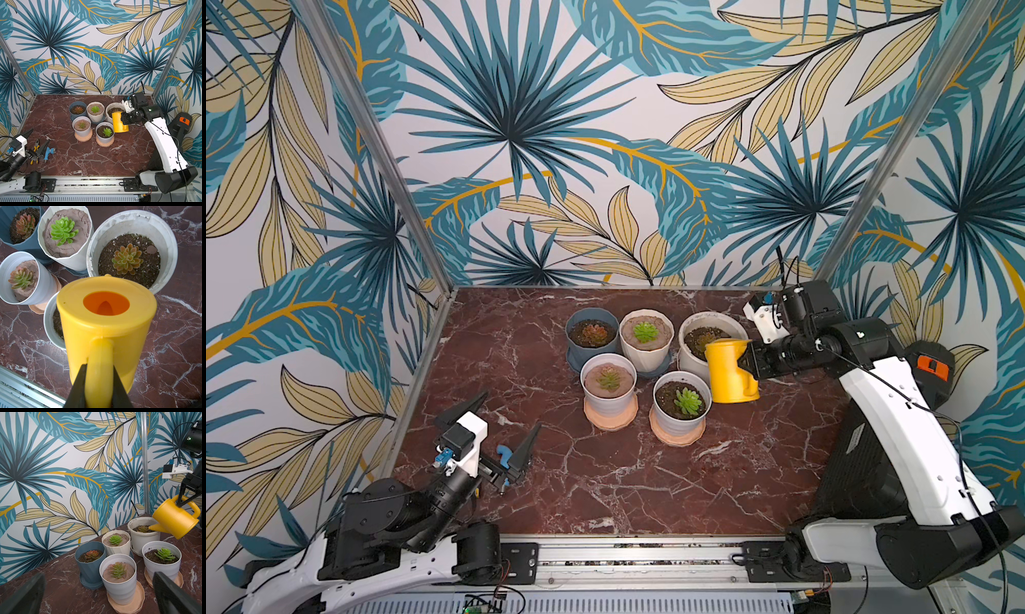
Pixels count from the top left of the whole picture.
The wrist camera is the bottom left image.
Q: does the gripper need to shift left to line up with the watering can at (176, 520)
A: No.
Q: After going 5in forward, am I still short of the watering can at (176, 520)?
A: Yes.
